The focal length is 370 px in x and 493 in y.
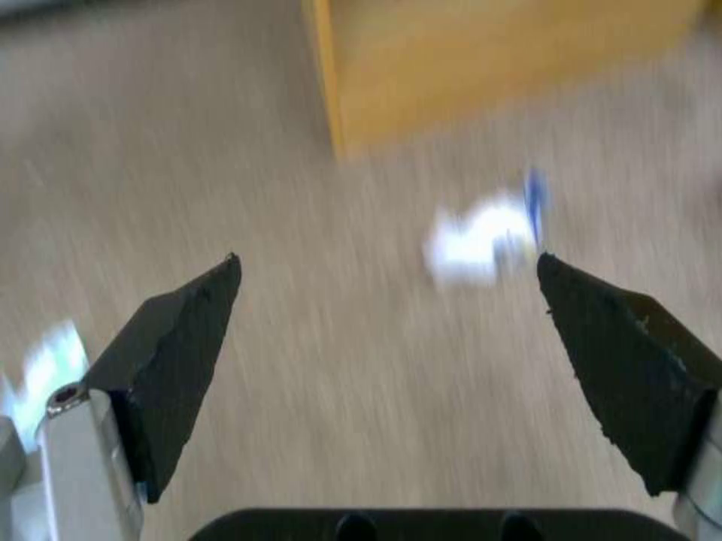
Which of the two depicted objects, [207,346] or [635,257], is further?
[635,257]

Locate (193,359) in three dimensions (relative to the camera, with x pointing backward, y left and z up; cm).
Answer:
(-9.3, 4.4, -1.7)

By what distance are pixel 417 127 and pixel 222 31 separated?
50.5 cm

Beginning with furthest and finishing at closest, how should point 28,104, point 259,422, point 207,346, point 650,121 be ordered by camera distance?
point 28,104, point 650,121, point 259,422, point 207,346

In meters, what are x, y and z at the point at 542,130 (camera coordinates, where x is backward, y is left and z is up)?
(-0.572, -0.287, 0.167)

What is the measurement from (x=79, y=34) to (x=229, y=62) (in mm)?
399

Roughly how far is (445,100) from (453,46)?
68 mm

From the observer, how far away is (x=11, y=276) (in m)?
0.534

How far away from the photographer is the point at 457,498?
36.5cm

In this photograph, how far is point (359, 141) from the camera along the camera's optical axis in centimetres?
53.7

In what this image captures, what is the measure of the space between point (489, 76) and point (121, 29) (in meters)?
0.817

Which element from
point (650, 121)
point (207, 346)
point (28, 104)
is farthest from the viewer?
point (28, 104)

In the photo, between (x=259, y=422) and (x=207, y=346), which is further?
(x=259, y=422)

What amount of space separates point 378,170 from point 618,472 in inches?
16.18

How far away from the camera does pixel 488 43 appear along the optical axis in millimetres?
535

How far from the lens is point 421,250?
19.51 inches

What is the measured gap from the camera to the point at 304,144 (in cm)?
60.4

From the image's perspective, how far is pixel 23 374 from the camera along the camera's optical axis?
463 millimetres

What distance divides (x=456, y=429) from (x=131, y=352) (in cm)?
37.0

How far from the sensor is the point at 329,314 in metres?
0.466

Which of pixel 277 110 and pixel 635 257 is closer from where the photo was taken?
pixel 635 257

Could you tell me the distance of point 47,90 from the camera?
28.87 inches

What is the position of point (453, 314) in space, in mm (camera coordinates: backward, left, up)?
(-452, -114, -42)
